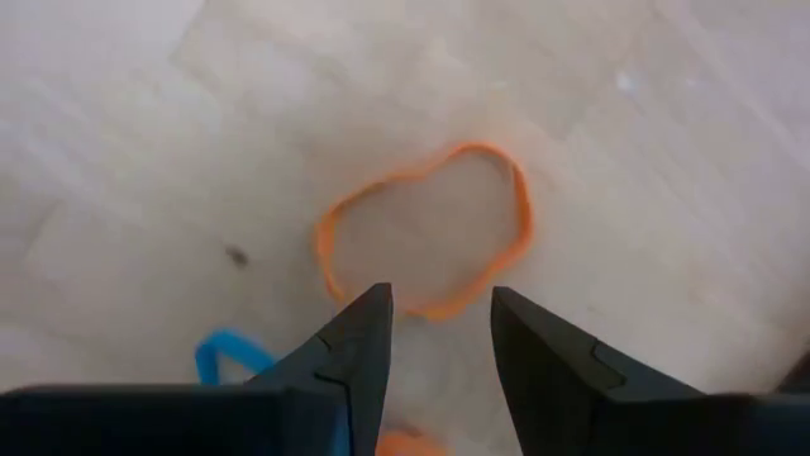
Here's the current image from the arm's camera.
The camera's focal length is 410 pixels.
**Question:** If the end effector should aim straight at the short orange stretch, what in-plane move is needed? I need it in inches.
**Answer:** 0.0 in to the left, then 0.4 in down

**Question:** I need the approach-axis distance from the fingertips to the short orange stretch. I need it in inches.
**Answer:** 0.5 in

